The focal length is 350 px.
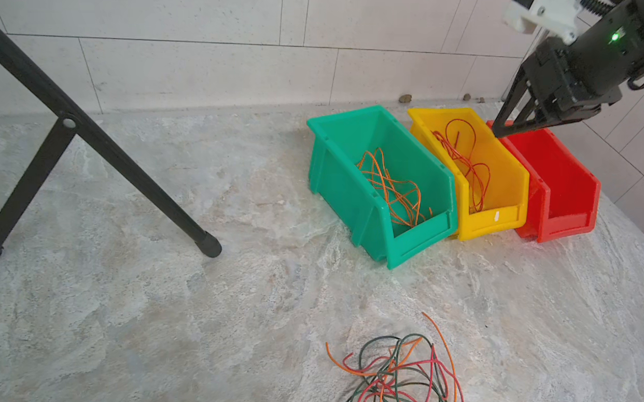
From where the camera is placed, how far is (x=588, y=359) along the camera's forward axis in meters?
0.35

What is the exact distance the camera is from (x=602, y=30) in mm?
307

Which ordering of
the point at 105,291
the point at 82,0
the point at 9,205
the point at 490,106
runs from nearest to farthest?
the point at 9,205, the point at 105,291, the point at 82,0, the point at 490,106

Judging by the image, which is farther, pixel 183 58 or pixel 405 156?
pixel 183 58

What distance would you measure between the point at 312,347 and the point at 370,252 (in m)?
0.13

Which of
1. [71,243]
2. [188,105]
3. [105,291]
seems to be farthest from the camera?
[188,105]

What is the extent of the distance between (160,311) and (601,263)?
0.58 m

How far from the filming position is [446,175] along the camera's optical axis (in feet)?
1.31

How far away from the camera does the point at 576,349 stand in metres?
0.36

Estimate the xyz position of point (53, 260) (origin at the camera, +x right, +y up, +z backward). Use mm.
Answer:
(-235, -52, -335)

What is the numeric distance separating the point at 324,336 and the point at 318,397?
0.05m

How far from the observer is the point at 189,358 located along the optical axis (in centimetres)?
29.3

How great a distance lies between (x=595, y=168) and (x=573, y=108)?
16.83 inches

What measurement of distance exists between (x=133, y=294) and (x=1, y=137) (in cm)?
23.8

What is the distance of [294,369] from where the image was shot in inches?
11.74

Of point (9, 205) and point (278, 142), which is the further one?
point (278, 142)

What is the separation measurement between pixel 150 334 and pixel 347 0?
0.48 meters

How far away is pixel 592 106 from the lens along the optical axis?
0.34m

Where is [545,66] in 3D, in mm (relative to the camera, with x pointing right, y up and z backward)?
(221, 123, -338)

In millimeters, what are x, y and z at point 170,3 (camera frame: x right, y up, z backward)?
(-170, 209, -462)

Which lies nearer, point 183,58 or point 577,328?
point 577,328

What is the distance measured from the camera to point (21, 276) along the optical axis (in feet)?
1.05

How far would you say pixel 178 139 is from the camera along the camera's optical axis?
1.544 ft
